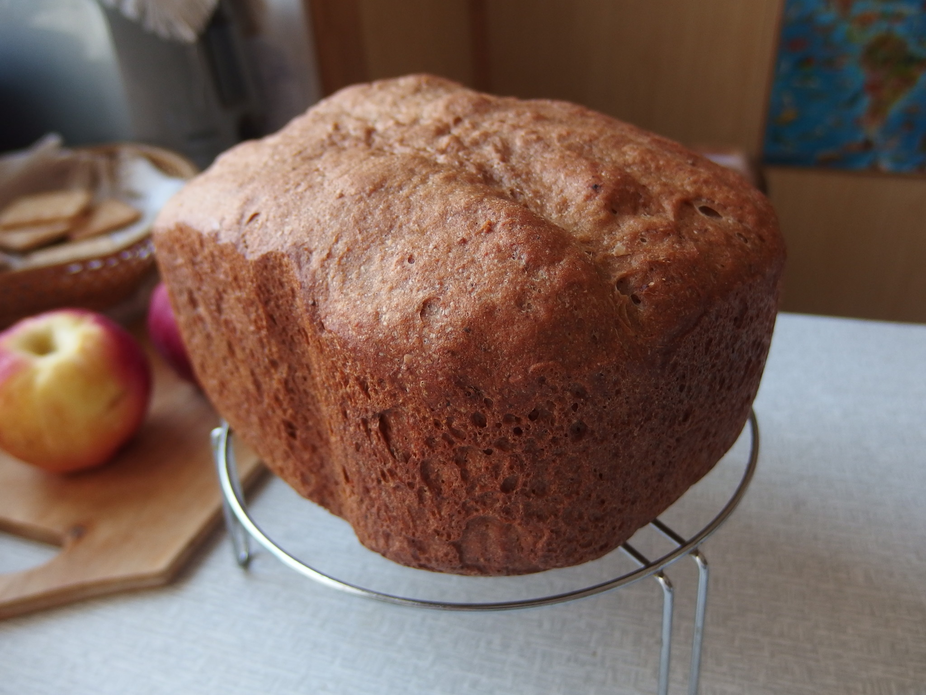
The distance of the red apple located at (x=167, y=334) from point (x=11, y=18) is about 250 mm.
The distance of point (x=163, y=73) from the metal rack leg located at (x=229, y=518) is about 299 mm.
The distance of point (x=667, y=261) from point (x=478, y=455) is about 75 mm.
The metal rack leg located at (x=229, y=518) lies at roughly 388 mm from the camera.
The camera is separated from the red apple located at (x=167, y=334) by 484 mm.
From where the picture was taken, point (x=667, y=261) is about 287 mm away.
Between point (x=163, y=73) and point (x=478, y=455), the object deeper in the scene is point (x=163, y=73).
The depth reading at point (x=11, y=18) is 601 mm.
